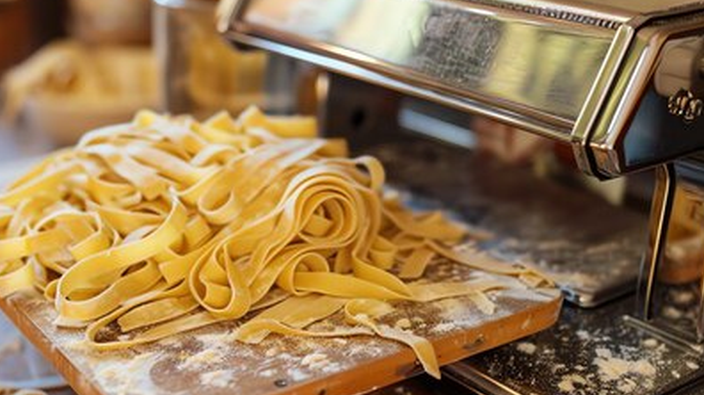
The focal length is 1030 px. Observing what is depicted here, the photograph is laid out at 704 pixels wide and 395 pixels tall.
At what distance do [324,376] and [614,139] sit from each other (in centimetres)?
25

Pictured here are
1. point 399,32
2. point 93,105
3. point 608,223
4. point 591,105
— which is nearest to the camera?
point 591,105

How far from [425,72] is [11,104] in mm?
941

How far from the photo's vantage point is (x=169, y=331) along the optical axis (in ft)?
2.47

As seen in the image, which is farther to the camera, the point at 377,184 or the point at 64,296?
the point at 377,184

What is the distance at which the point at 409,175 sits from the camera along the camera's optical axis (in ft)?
3.80

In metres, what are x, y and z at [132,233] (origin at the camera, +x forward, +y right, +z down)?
(0.84, -0.18, 0.03)

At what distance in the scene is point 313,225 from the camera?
837 millimetres

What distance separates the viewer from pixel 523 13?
2.67 feet

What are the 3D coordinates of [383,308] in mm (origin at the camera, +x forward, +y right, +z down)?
(792, 24, 85)

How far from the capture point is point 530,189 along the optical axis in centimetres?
114

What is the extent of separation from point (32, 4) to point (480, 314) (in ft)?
5.46

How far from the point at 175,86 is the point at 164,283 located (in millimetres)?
646

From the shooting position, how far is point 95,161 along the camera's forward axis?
3.04 ft

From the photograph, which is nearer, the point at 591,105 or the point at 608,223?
the point at 591,105

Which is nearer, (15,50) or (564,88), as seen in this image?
(564,88)

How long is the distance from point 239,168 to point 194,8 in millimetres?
527

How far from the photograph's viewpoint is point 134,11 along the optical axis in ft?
6.12

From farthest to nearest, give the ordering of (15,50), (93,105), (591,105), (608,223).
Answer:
(15,50)
(93,105)
(608,223)
(591,105)

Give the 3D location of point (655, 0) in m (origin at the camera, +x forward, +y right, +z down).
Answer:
(0.81, 0.23, -0.15)

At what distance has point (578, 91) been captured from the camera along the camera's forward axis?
2.46 ft

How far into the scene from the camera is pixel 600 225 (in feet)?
3.48

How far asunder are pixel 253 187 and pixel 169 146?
123 mm
